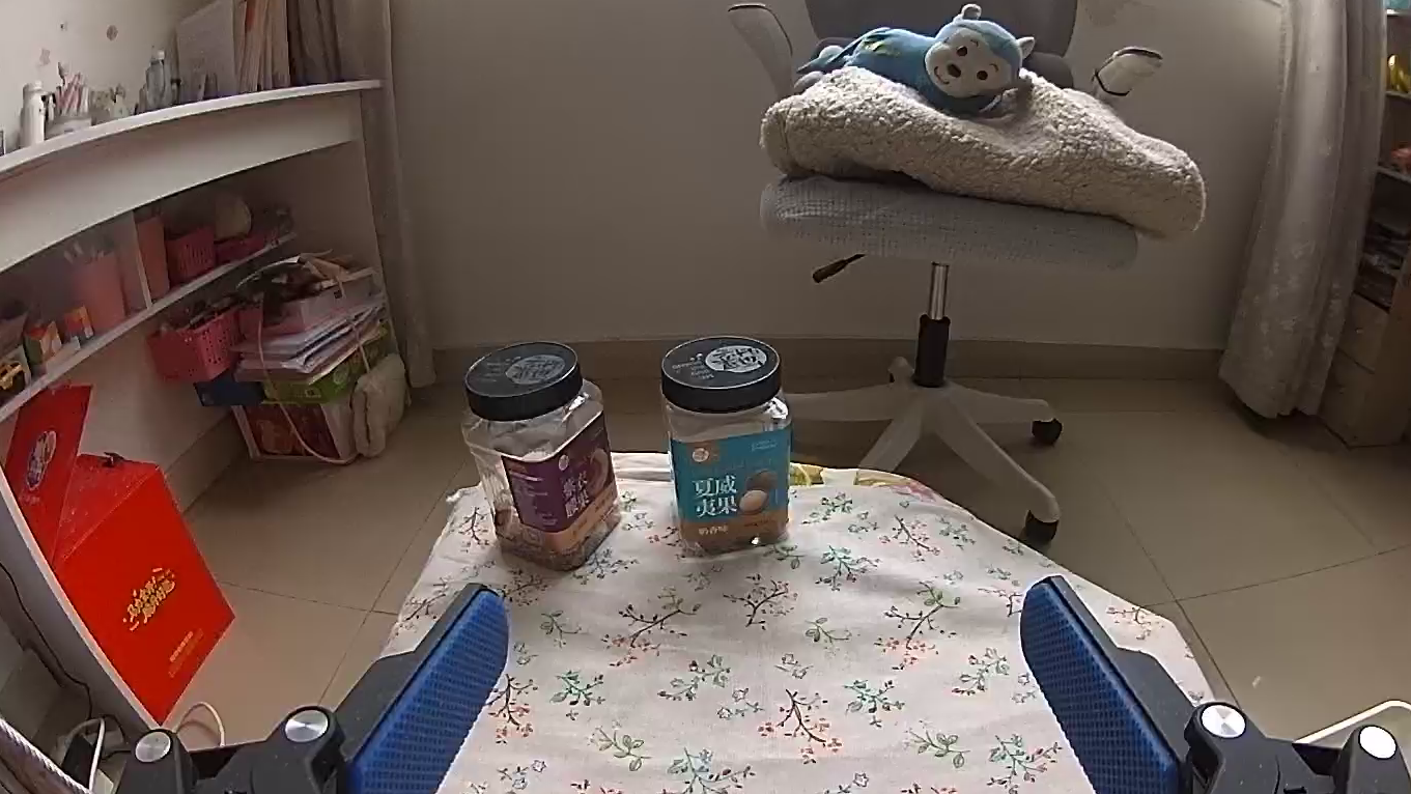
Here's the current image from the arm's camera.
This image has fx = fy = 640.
Input: If I drag the blue-label jar seen at 729,447 straight away from the blue plush monkey, which way does it move in the image, left or right?
Output: left
Input: If the robot collected items in top-down order as shown in the photo, which of the blue-label jar seen at 729,447 or the blue plush monkey would be collected earlier?
Output: the blue plush monkey
Input: Mirror the photo across its vertical centre line. From the blue-label jar seen at 729,447, which way is the blue plush monkey now, left or right?
Output: left
